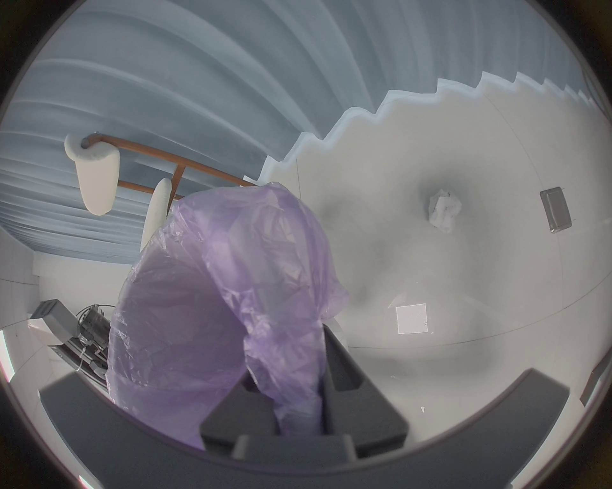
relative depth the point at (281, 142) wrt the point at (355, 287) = 0.139m
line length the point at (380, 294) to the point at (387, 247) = 0.128m
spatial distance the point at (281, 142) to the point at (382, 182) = 0.425m
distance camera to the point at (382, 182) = 0.449m
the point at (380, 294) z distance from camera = 0.416m
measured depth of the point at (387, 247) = 0.424m
